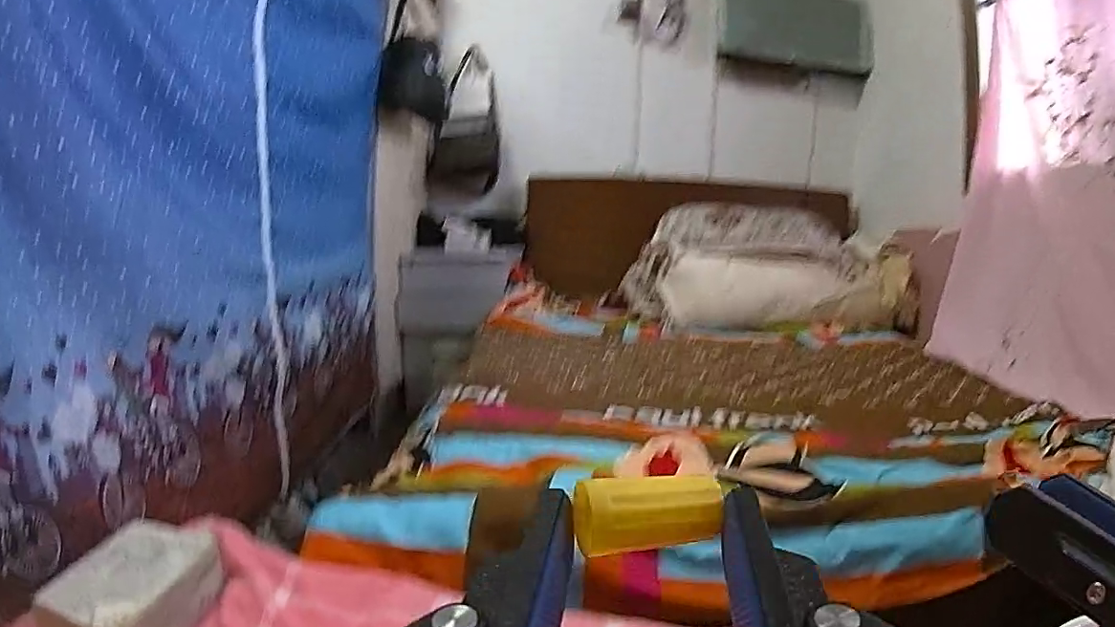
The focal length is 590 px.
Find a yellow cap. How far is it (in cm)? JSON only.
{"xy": [660, 511], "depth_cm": 11.4}
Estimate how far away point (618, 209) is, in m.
2.418
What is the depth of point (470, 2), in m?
2.260
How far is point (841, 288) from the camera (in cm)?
204.3
